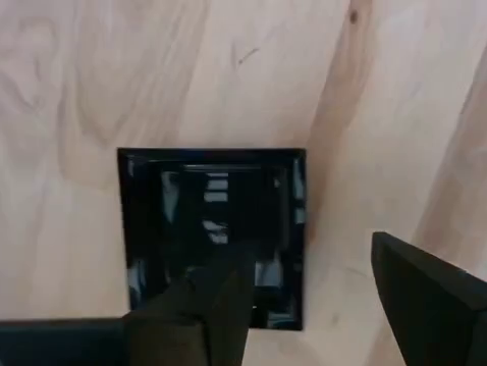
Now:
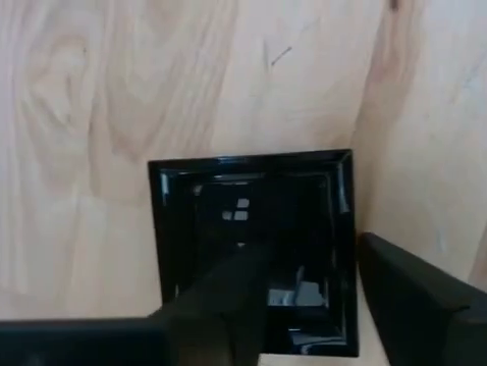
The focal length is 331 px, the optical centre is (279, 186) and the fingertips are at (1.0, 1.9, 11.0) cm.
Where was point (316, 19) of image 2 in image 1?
[282, 24]
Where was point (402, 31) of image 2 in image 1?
[360, 41]
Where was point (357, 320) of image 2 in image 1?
[302, 297]
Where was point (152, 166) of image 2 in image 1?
[120, 153]
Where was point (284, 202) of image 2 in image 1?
[244, 190]
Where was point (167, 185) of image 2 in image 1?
[135, 171]
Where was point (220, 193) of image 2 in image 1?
[185, 179]
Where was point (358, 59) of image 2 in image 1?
[319, 64]
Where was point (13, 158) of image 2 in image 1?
out of view
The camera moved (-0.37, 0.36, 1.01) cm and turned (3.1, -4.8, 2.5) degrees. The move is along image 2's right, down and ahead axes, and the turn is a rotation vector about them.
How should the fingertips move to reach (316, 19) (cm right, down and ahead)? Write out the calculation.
Match in image 1: (282, 24)
Lens distortion: small
Corrected for the turn = (282, 24) rotated by (-3.1, 4.8, -2.5) degrees = (303, 45)
Disparity in y = 45 - 19 = 26 px
Pixels from centre = 45 - 186 = -141 px
Depth = (focal length × move down - pixels from centre × move ahead) / disparity = (331 × 0.36 - (-141) × 1.01) / 26 = (119.16 - (-142.41)) / 26 = 261.57 / 26 = 10.1 cm
Right of the camera = (x - centre x) × depth / focal length = (316 - 279) × 10.1 / 331 = 1.1 cm
Down from the camera = (y - centre y) × depth / focal length = (19 - 186) × 10.1 / 331 = -5.1 cm
Offset = (right, down, depth) - fingertips = (1.1, -5.1, 10.1) - (1.0, 1.9, 11.0) = (0.1, -7.0, -0.9) cm
Between the fingers? no
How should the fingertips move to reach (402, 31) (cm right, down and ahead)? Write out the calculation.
Match in image 1: (360, 41)
Lens distortion: small
Corrected for the turn = (360, 41) rotated by (-3.1, 4.8, -2.5) degrees = (382, 55)
Disparity in y = 55 - 31 = 24 px
Pixels from centre = 55 - 186 = -131 px
Depth = (focal length × move down - pixels from centre × move ahead) / disparity = (331 × 0.36 - (-131) × 1.01) / 24 = (119.16 - (-132.31)) / 24 = 251.47 / 24 = 10.5 cm
Right of the camera = (x - centre x) × depth / focal length = (402 - 279) × 10.5 / 331 = 3.9 cm
Down from the camera = (y - centre y) × depth / focal length = (31 - 186) × 10.5 / 331 = -4.9 cm
Offset = (right, down, depth) - fingertips = (3.9, -4.9, 10.5) - (1.0, 1.9, 11.0) = (2.9, -6.8, -0.5) cm
Between the fingers? no
